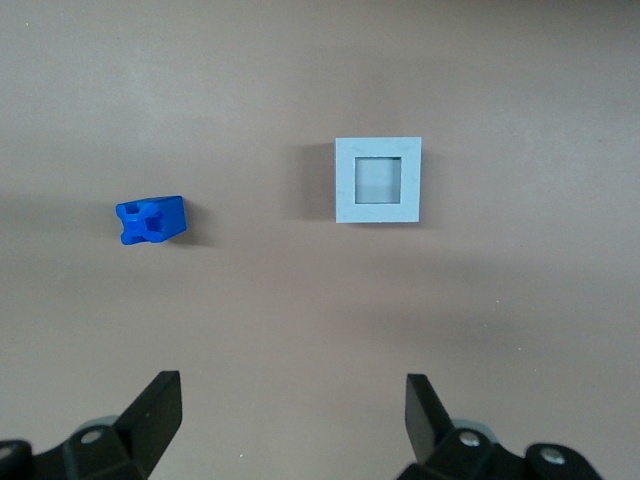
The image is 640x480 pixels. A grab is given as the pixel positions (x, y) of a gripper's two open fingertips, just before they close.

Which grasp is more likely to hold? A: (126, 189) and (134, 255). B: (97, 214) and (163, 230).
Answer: A

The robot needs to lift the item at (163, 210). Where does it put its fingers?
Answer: [[136, 195], [155, 248]]

